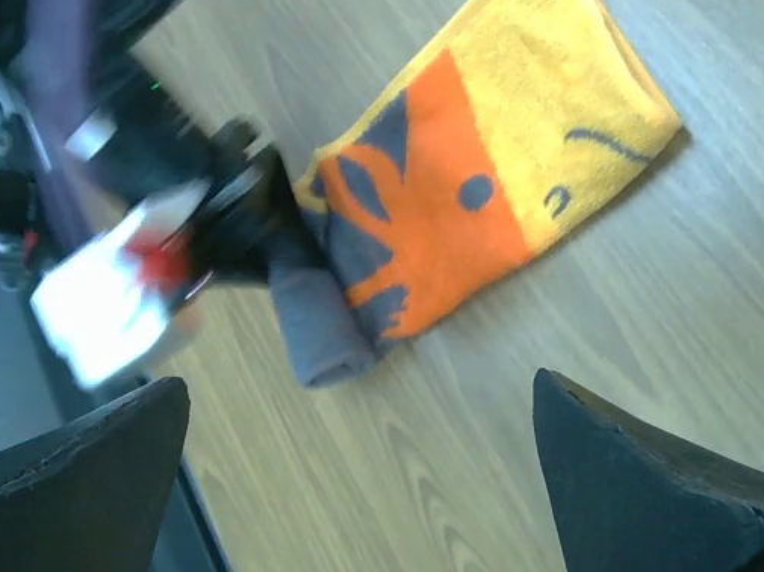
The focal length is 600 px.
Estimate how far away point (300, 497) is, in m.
0.396
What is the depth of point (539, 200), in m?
0.291
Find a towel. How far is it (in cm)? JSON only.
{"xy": [530, 112], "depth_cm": 29.2}
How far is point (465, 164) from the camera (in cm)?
31.3
